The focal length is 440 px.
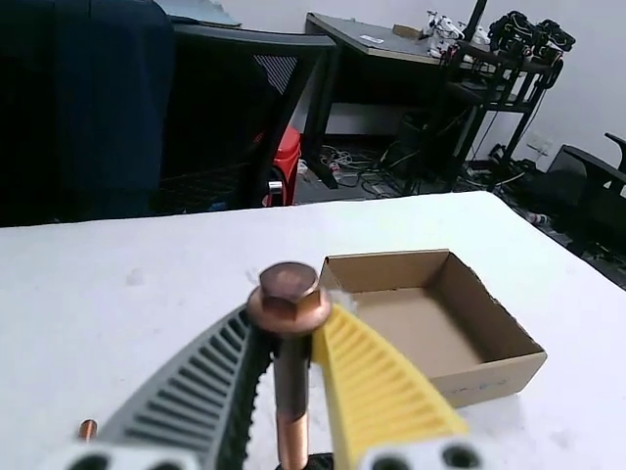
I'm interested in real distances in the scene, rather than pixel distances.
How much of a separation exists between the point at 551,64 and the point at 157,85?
165.7cm

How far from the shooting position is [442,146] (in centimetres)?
187.3

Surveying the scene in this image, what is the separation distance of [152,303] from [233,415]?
0.27 meters

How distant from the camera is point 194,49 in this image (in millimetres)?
423

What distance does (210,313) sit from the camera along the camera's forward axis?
0.34 metres

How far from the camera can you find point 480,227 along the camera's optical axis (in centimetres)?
59.3

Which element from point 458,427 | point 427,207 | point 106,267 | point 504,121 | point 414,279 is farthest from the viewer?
point 504,121

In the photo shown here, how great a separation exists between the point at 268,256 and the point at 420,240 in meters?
0.20

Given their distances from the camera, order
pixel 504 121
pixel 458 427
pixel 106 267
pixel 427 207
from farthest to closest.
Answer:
pixel 504 121, pixel 427 207, pixel 106 267, pixel 458 427

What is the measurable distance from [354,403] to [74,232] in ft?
1.12

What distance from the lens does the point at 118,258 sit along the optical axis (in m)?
0.36

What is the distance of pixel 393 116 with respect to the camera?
2075mm

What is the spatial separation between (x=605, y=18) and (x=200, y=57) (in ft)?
6.37

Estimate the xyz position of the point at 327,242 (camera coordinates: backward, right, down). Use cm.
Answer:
(-47.1, 2.2, 1.3)

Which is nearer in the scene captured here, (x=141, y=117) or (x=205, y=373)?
(x=205, y=373)

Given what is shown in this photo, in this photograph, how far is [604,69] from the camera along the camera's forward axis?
69.51 inches

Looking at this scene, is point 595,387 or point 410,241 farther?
point 410,241

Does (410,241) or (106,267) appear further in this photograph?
(410,241)

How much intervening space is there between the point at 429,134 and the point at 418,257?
1.49m

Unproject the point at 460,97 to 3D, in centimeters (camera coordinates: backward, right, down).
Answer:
(-167.2, 57.9, -49.9)

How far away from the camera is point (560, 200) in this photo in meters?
1.51

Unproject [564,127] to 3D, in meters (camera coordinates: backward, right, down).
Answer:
(-1.931, 1.122, -0.445)

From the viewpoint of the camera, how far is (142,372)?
292mm
